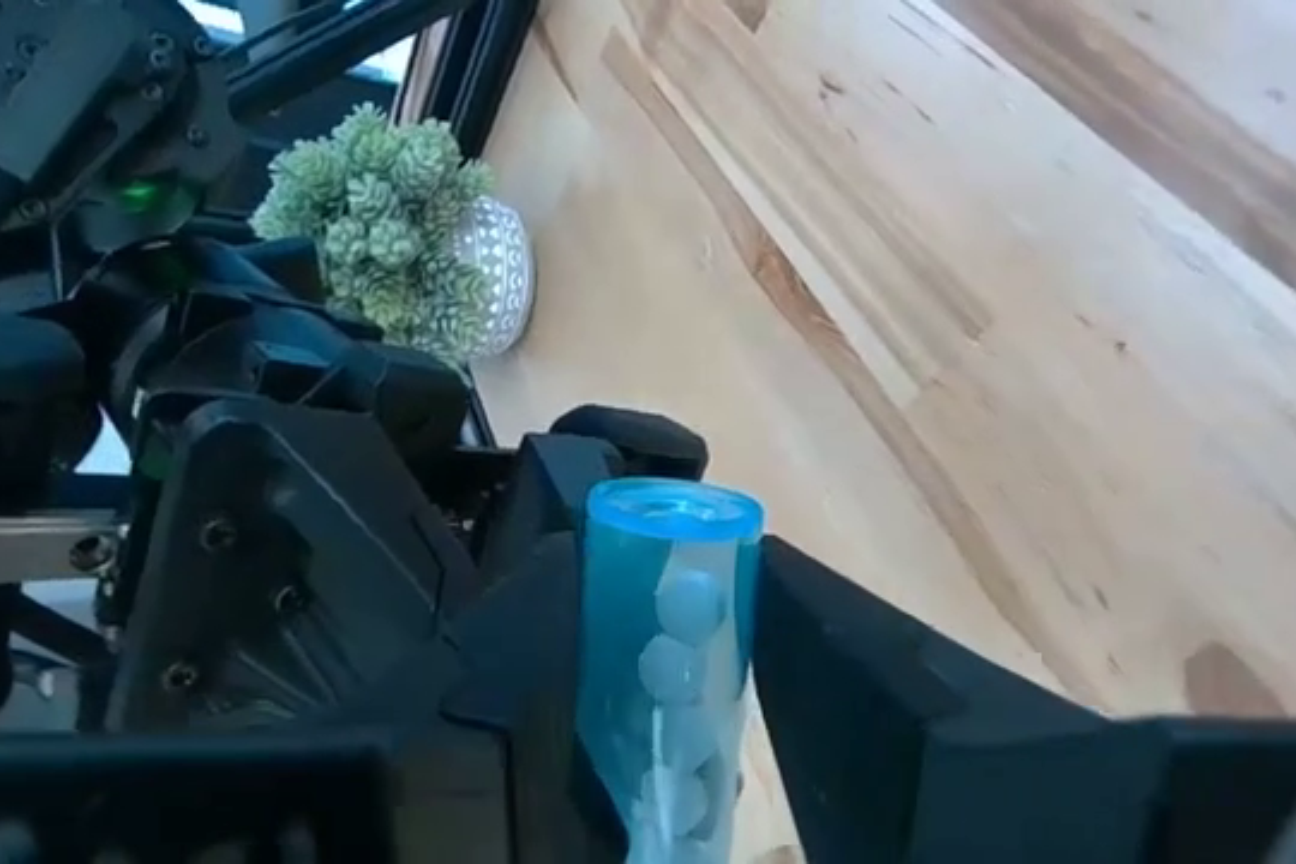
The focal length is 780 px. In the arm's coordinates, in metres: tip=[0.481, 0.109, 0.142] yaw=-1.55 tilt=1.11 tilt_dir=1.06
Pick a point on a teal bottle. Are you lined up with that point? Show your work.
Teal bottle: pixel (666, 649)
Spot straight below the gripper: (1173, 545)
Offset right in the image ≈ 0.009 m, ignoring height (the point only appears left of the landing spot because of the viewpoint)
Offset up in the image ≈ -0.010 m
Image right, in the arm's axes = (cos(yaw), sin(yaw)) = (cos(-1.55), sin(-1.55)) = (0.021, -1.000)
Image up, in the arm's axes = (-sin(yaw), cos(yaw)) = (1.000, 0.021)
Move = offset right × image right + offset up × image up = 0.009 × (0.021, -1.000) + (-0.010) × (1.000, 0.021) = (-0.010, -0.009) m
Target = tip + move = (0.481, 0.109) + (-0.010, -0.009) = (0.471, 0.100) m
Distance to move = √((-0.010)² + (-0.009)²) = 0.013 m
Lined up (within 0.02 m)? 0.013 < 0.02, so yes
